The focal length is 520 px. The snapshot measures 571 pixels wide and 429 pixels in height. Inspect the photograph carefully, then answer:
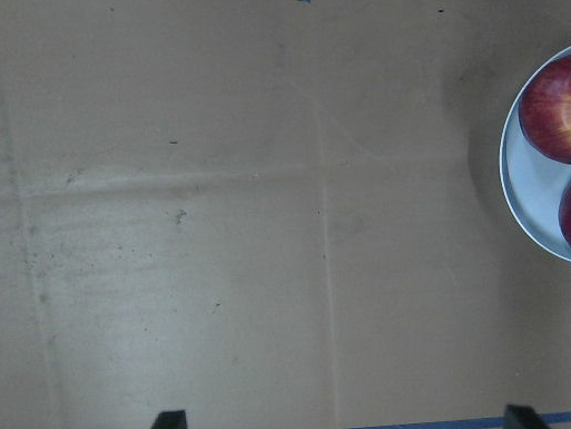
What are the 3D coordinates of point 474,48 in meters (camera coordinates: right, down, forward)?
(0.153, -0.134, 0.418)

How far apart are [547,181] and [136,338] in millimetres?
374

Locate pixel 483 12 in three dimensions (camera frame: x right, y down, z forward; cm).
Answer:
(15.9, -16.1, 41.5)

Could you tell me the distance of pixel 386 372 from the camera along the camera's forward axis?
45.3 cm

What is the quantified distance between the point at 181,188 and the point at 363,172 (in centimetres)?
15.2

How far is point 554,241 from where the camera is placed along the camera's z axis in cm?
42.4

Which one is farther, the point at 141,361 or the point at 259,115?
the point at 141,361

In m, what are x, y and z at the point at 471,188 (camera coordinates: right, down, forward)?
(0.156, -0.022, 0.432)

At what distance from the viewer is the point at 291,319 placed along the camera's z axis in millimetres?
449

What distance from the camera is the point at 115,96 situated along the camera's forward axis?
1.409 ft

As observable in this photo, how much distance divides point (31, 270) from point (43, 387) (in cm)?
10.6

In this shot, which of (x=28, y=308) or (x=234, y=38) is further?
(x=28, y=308)

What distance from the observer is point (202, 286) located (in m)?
0.45

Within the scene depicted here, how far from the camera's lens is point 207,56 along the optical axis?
16.69 inches

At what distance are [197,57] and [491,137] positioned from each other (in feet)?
0.82

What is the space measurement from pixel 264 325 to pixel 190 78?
0.22 meters

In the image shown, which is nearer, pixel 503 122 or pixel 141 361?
pixel 503 122

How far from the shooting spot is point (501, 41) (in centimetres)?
41.7

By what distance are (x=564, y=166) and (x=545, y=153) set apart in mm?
50

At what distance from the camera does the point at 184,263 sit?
17.52 inches

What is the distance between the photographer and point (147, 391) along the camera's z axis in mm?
460
